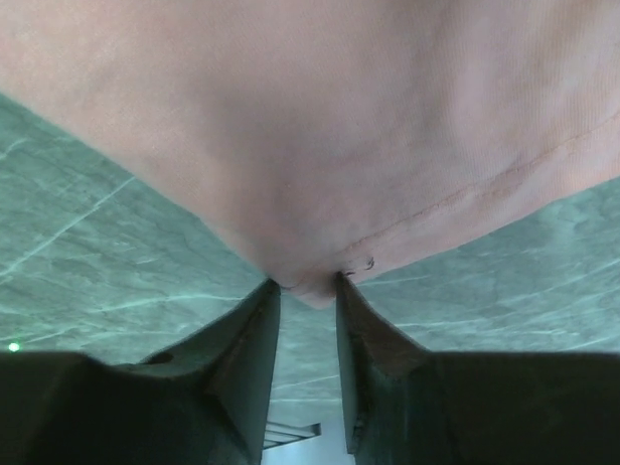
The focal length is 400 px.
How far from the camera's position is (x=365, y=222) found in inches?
4.88

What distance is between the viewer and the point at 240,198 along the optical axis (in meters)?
0.11

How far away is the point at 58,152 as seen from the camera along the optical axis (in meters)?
0.09

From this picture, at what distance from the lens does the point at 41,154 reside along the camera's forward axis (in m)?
0.09

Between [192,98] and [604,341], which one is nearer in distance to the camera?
[192,98]

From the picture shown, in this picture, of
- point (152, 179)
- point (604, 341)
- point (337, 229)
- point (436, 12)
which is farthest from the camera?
point (604, 341)

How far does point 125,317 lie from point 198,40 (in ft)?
0.40

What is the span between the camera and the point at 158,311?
159 millimetres

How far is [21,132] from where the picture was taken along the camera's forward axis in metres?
0.09

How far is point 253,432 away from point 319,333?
10.2cm

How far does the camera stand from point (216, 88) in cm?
8.3

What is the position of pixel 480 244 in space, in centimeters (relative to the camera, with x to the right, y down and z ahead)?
(6.3, 0.4, 14.4)

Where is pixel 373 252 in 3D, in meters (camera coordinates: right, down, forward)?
(0.022, 0.007, 0.137)

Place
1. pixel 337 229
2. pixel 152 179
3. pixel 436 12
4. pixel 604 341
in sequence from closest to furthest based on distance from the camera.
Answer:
1. pixel 436 12
2. pixel 152 179
3. pixel 337 229
4. pixel 604 341

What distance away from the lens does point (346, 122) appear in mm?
93

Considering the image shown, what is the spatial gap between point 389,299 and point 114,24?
0.14m

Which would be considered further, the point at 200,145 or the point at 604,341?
the point at 604,341

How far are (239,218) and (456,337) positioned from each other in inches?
6.40

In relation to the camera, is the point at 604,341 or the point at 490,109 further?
the point at 604,341

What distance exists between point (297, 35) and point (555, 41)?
55mm

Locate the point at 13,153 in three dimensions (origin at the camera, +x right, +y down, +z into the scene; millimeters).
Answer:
(-68, -18, 91)

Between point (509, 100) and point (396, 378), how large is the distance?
3.12 inches

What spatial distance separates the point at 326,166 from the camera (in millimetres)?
104
